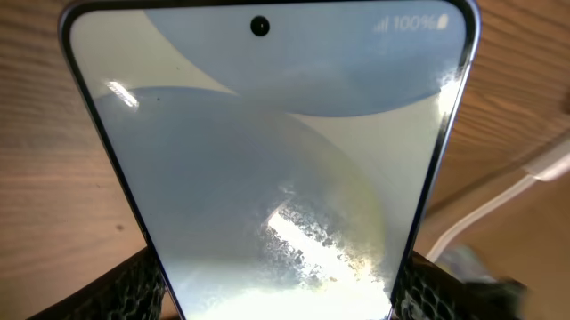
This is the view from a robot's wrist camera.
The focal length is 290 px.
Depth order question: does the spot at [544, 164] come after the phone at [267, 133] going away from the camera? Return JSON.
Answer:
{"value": true}
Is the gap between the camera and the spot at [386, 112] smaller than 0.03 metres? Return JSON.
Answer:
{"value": false}
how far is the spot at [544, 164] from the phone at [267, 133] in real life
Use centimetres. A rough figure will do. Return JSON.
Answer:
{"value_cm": 55}
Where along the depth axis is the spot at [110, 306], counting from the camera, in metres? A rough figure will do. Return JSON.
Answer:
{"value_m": 0.06}
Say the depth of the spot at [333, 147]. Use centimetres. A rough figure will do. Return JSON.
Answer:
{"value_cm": 6}
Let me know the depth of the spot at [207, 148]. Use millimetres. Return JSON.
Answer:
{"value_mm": 62}
